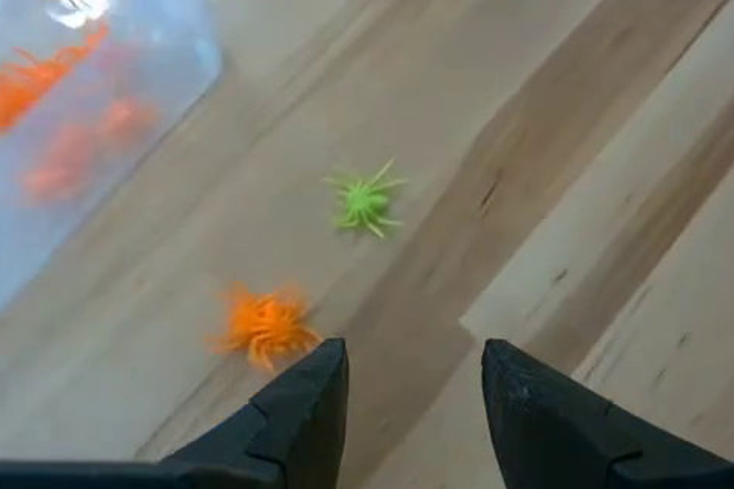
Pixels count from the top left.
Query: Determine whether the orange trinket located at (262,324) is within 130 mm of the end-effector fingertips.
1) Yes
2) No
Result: 1
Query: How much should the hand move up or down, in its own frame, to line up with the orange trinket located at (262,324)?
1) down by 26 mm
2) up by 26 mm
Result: 1
